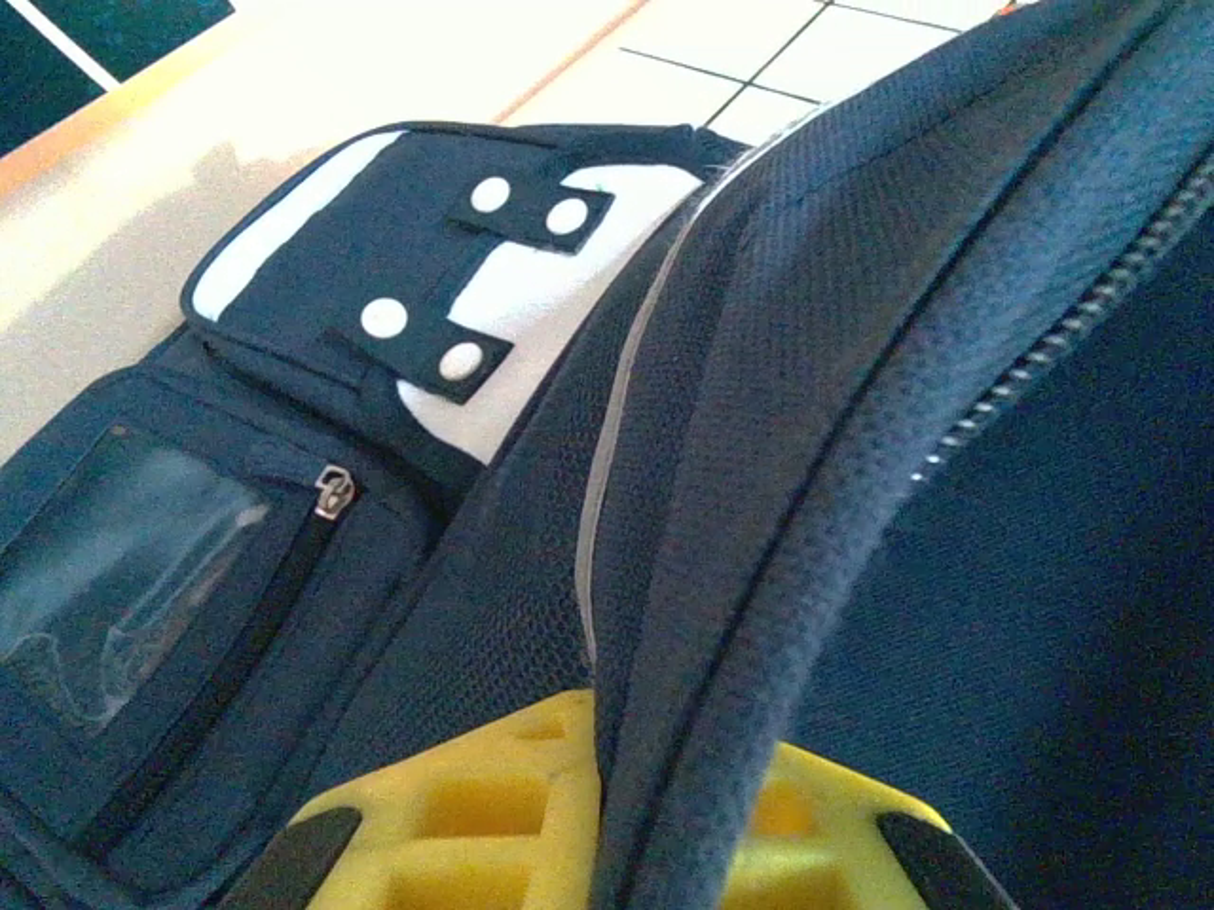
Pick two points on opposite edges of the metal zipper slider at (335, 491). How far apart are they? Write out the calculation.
True size ≈ 1.6 cm
Opposite edges: (335, 467), (335, 520)
Apparent size = 520 - 467 = 53 px
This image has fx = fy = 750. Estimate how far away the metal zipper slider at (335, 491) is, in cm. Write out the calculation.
Depth = focal length * true size / apparent size = 750 * 1.6 / 53 = 22.6 cm
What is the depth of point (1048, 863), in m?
0.15
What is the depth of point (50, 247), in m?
0.32
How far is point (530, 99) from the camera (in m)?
0.47
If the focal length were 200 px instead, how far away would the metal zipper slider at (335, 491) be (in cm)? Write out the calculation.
Depth = focal length * true size / apparent size = 200 * 1.6 / 53 = 6.0 cm
